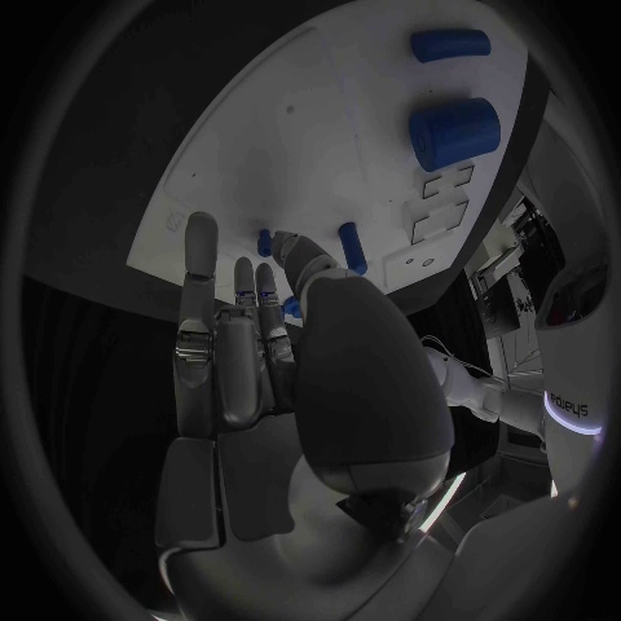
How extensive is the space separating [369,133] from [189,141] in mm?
106

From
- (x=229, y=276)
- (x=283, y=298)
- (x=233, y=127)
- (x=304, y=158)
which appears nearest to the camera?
(x=233, y=127)

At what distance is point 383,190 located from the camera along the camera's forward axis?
0.126 meters

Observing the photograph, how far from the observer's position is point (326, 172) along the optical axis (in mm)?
98

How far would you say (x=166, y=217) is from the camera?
10.0 cm

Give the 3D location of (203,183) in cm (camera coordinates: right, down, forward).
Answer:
(-5.9, -5.9, 8.0)

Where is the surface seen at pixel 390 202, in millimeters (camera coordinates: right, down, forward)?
(77, -79, 139)

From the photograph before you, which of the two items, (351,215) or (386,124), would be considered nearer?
(386,124)

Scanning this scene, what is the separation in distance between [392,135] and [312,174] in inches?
2.35

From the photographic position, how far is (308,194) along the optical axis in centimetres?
10.9

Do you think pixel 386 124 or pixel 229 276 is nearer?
pixel 386 124

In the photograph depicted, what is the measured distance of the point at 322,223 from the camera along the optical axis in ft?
0.445

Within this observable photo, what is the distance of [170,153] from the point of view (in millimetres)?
69

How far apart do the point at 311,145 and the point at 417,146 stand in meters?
0.071

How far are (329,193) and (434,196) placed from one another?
0.328 ft

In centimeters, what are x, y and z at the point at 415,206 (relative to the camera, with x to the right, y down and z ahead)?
(10.1, -7.7, 13.2)

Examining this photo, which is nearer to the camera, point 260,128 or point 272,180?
point 260,128

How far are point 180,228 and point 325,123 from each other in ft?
0.402

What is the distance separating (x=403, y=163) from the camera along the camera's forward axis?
10.4 centimetres

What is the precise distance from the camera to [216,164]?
7.5 centimetres

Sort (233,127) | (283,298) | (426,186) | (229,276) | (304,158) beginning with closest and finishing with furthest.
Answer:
1. (233,127)
2. (304,158)
3. (426,186)
4. (229,276)
5. (283,298)

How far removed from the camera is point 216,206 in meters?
0.097

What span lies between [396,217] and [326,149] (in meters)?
0.111
